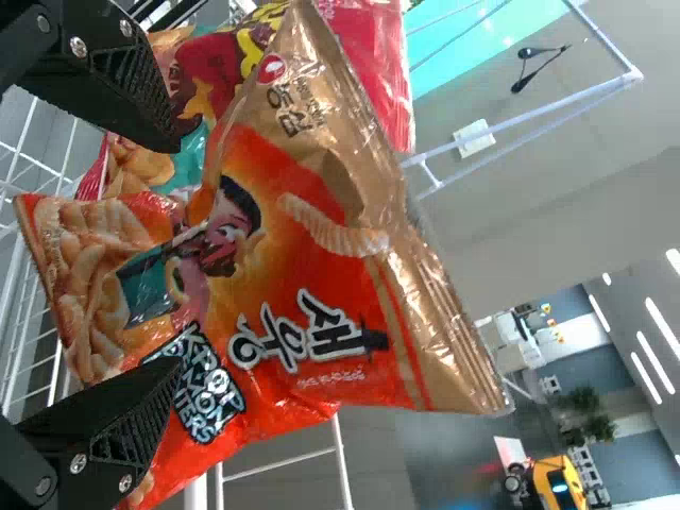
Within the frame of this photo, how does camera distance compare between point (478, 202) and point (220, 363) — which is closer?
point (220, 363)

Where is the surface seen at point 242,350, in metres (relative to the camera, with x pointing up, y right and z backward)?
(-0.041, -0.043, -0.177)

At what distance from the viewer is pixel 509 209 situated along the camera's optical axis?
4.225 feet

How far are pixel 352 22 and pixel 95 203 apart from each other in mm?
173

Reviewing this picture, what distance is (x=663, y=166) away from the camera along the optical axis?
113.9cm

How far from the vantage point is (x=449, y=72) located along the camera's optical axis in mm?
1640

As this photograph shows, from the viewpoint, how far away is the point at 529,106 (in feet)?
4.536

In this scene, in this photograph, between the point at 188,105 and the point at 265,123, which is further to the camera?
the point at 188,105

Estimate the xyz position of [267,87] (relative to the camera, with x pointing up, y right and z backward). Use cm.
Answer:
(6.2, -2.9, -15.6)

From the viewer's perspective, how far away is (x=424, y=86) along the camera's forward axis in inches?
66.26

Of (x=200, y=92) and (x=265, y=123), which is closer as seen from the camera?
(x=265, y=123)

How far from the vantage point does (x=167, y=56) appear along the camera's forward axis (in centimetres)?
24.3

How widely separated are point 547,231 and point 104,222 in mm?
1361

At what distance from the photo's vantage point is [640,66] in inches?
49.02

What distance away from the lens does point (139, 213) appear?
21.0 centimetres

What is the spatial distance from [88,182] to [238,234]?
0.171m

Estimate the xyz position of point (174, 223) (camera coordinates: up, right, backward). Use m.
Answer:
(0.014, -0.085, -0.208)

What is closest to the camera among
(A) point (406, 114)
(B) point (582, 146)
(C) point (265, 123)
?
(C) point (265, 123)

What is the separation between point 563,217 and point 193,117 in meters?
1.272

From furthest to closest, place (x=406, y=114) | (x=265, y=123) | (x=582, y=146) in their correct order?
(x=582, y=146) → (x=406, y=114) → (x=265, y=123)

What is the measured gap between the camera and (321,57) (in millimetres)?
159

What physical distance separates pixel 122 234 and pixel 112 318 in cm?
4.4

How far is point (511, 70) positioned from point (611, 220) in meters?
0.628
